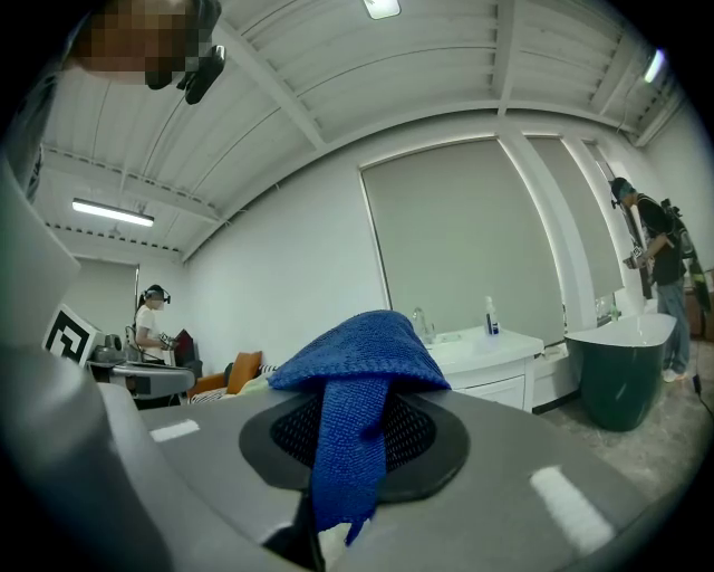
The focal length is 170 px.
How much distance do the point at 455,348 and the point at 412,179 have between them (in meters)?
1.48

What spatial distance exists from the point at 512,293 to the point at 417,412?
5.066ft

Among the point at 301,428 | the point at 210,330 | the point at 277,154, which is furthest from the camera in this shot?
the point at 210,330

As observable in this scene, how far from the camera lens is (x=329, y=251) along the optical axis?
1478 mm

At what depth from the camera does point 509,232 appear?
3.498 feet

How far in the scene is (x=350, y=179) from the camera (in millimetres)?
1470

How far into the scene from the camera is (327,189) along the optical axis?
1.55 metres

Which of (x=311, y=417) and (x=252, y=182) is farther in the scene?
(x=252, y=182)

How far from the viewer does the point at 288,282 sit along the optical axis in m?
1.62

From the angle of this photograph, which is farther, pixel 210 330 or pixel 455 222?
pixel 210 330

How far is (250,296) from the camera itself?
5.947ft

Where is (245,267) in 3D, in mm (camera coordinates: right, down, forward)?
(-1385, -274, 1885)

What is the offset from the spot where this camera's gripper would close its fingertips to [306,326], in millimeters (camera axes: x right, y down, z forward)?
(-457, 291, 1393)

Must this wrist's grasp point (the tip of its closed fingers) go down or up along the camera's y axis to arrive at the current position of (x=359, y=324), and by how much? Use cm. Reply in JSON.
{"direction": "up", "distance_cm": 3.1}

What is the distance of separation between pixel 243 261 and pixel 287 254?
0.78 meters

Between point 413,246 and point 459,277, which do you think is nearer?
point 459,277

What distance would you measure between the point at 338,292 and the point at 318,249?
453 millimetres

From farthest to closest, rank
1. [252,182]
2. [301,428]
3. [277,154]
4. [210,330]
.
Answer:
[210,330], [252,182], [277,154], [301,428]

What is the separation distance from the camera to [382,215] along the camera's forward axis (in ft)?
4.83

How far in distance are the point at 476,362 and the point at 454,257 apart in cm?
91.0

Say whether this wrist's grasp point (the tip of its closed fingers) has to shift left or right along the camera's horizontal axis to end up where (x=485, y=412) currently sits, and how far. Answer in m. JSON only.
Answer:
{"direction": "right", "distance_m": 0.060}

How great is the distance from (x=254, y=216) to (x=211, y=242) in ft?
4.11

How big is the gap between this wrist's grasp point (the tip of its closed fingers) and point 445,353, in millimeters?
837

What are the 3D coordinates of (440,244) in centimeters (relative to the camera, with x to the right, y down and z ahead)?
(68.3, -37.1, 127.3)

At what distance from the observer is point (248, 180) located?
169.9 centimetres

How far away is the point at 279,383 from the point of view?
0.249 ft

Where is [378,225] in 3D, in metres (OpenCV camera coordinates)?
(0.202, -0.587, 1.476)
